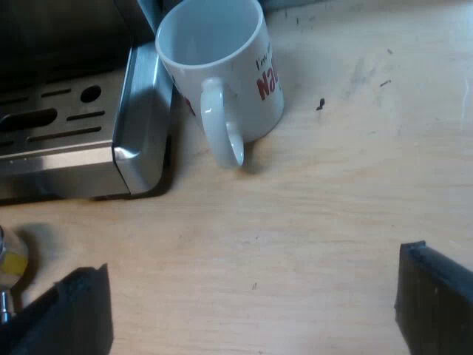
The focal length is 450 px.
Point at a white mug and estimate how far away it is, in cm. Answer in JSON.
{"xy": [221, 66], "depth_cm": 30.7}
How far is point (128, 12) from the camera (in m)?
0.38
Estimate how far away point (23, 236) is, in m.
0.39
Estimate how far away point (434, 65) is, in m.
0.38
